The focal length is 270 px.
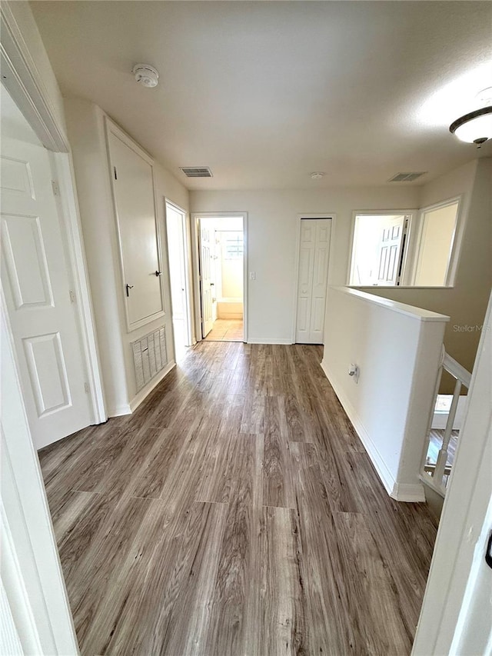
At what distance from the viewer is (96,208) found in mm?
2039

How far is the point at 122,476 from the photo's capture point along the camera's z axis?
1733 millimetres

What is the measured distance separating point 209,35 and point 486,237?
3.47 metres

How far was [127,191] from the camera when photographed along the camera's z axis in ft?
7.68

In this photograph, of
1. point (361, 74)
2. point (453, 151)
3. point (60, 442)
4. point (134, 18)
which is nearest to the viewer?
point (134, 18)

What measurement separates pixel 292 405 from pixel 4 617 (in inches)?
90.0

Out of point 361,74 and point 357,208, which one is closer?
point 361,74

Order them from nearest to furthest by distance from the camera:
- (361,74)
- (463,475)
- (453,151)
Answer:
(463,475), (361,74), (453,151)

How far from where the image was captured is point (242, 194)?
412 centimetres

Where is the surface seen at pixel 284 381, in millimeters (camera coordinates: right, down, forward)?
(448, 625, 3137)

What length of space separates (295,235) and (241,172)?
1.31 m

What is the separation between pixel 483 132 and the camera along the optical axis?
6.19 ft

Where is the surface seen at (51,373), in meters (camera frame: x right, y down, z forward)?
(-1.43, 0.33, 1.96)

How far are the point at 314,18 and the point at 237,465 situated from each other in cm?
247

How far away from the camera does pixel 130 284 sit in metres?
2.44

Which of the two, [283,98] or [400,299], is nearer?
[283,98]

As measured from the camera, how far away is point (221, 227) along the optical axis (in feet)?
21.5

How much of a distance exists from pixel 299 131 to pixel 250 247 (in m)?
2.09

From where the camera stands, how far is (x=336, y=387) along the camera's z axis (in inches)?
114

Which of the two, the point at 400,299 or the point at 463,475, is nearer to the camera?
the point at 463,475

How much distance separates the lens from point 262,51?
4.66 ft

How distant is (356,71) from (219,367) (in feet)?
9.92

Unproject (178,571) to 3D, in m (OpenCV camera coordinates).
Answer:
(-0.30, 1.09, 1.19)
